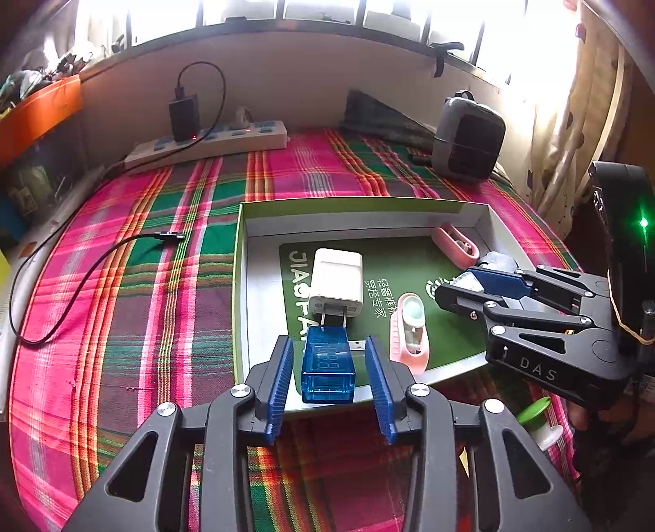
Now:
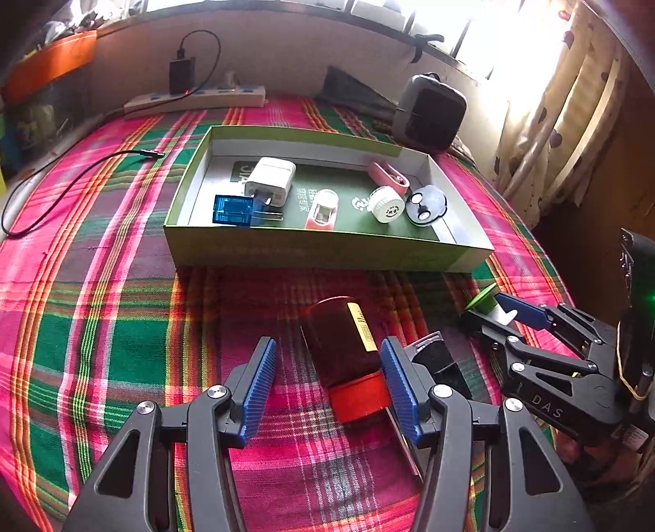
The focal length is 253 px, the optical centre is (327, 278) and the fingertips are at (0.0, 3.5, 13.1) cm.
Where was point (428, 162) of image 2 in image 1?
[488, 214]
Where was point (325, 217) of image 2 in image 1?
[415, 337]
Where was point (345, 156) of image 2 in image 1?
[404, 221]
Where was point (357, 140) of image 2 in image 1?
[415, 203]
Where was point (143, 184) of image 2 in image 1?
[170, 288]
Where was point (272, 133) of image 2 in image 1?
[316, 204]
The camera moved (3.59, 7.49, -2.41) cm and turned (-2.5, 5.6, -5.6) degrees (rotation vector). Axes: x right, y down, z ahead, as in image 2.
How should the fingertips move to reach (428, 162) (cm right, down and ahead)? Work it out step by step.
In image 1: (488, 214)
Lens distortion: too large to triangulate
Depth ≈ 25.9 cm
Right of the camera ≈ 11.9 cm
Down from the camera ≈ -13.7 cm
Offset = (right, down, depth) - fingertips = (11.9, -13.7, 25.9) - (0.0, 3.5, 13.1) = (11.9, -17.2, 12.8) cm
Is that point where the fingertips would close? no
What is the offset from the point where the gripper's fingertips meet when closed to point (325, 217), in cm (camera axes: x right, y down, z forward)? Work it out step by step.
In image 1: (415, 337)
Lens distortion: small
Corrected for the turn = (415, 337) rotated by (2.5, -5.6, 5.6) degrees = (382, 331)
Parallax in y = 331 - 217 = 114 px
Pixels from centre = 331 - 278 = 53 px
Depth = (focal length × move down - pixels from centre × move ahead) / parallax = (253 × 7.49 - 53 × (-2.41)) / 114 = (1894.97 - (-127.73)) / 114 = 2022.7 / 114 = 17.7 cm
Right of the camera = (x - centre x) × depth / focal length = (325 - 327) × 17.7 / 253 = -0.1 cm
Down from the camera = (y - centre y) × depth / focal length = (217 - 278) × 17.7 / 253 = -4.3 cm
Offset = (right, down, depth) - fingertips = (-0.1, -4.3, 17.7) - (0.0, 3.5, 13.1) = (-0.1, -7.8, 4.6) cm
Is that point where the fingertips would close? no
